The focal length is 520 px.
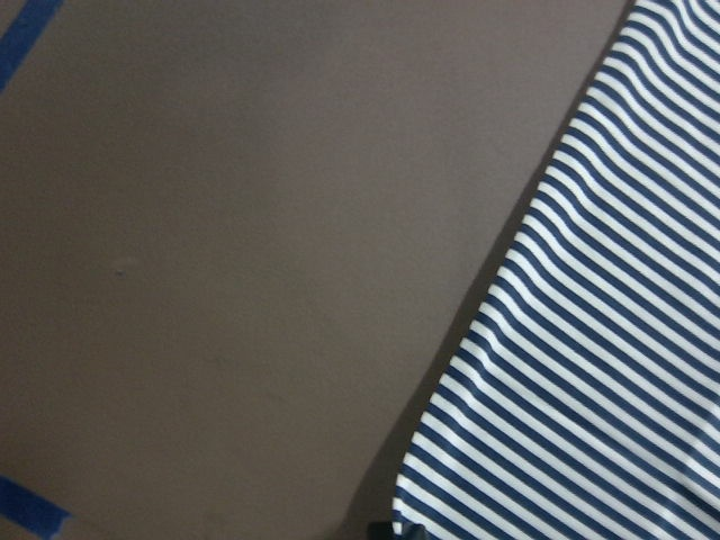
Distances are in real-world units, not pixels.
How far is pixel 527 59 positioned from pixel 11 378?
0.202 meters

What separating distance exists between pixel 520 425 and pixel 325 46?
0.146 meters

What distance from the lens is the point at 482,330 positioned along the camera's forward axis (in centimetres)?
17.8

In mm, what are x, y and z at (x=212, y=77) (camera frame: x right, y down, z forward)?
(-50, -67, 178)

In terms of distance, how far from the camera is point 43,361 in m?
0.167

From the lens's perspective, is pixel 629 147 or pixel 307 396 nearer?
pixel 307 396

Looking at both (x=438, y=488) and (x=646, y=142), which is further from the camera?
(x=646, y=142)

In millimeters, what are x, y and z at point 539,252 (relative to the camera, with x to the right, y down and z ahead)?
(63, -7, 184)

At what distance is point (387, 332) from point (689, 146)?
134 millimetres

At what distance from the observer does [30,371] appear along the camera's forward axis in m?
0.167

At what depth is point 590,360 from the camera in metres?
0.183

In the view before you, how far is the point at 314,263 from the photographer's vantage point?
174mm

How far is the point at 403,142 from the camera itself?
179 mm

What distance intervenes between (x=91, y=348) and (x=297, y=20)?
0.129 m

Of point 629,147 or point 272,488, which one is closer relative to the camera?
point 272,488

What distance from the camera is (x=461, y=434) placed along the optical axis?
17.5 cm

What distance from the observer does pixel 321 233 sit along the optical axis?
175 millimetres

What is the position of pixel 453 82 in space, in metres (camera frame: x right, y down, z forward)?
(0.032, -0.066, 0.181)

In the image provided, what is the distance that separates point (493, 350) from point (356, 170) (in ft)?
0.253

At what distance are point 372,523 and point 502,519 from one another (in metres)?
0.044

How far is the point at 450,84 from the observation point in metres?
0.181
